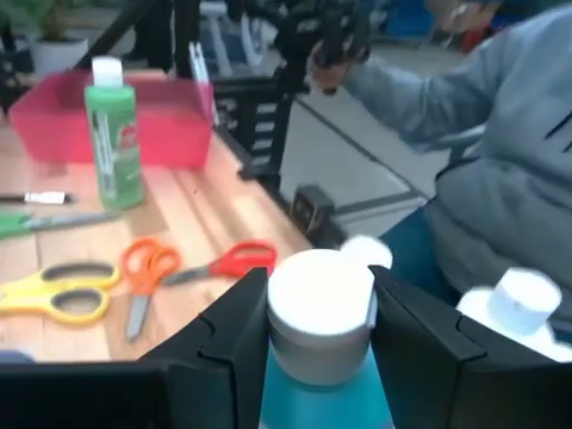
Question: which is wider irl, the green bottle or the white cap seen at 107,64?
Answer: green bottle

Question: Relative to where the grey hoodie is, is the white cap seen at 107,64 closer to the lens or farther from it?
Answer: closer

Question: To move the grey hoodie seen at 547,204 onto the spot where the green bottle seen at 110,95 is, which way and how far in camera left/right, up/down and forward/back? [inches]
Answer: 25.0 to the left, then 4.0 up, then 10.6 back

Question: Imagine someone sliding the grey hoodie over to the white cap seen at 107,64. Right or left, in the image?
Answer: left

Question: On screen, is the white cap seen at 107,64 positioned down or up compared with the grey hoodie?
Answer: up

